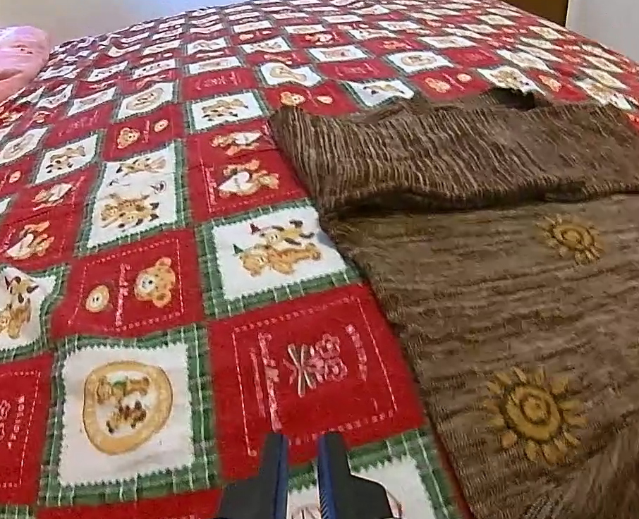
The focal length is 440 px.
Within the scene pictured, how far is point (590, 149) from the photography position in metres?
0.366

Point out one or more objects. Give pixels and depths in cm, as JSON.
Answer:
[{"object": "fuzzy brown knit sweater", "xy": [540, 285], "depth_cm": 24.9}]

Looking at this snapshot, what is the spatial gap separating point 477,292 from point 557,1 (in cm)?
314.9

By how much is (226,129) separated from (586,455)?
0.417m

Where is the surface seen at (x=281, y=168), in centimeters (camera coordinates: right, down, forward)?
(-3.1, -7.7, 36.0)

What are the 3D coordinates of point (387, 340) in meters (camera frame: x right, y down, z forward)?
(0.036, 0.042, 0.222)

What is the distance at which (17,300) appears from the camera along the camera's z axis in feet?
0.829

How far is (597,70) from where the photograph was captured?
2.180 feet

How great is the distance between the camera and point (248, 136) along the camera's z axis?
1.359ft

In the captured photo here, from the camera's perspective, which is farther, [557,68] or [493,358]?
[557,68]

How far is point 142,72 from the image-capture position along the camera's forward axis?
662mm

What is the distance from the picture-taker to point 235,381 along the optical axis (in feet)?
0.680

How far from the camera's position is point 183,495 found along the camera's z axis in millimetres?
163

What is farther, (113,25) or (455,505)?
(113,25)

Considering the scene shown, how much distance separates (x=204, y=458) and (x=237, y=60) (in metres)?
0.611

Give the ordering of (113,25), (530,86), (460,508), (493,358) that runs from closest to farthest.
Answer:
(460,508) < (493,358) < (530,86) < (113,25)

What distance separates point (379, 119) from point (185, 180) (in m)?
0.204

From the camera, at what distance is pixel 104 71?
2.335 ft
